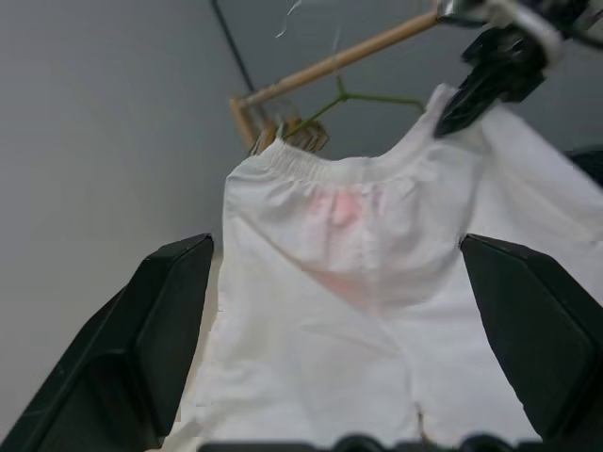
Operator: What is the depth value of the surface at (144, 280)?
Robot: Roughly 0.072 metres from the viewpoint.
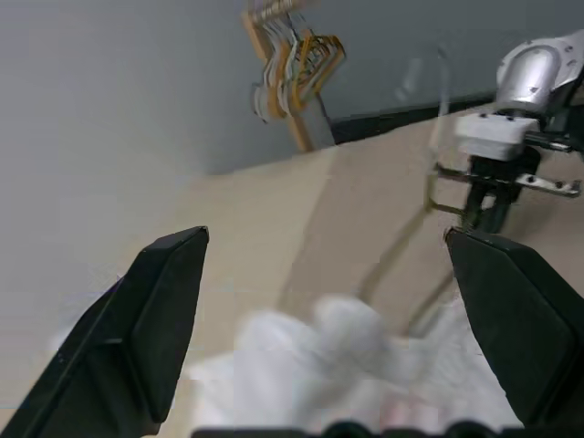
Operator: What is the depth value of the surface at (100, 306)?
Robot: Roughly 0.065 metres from the viewpoint.
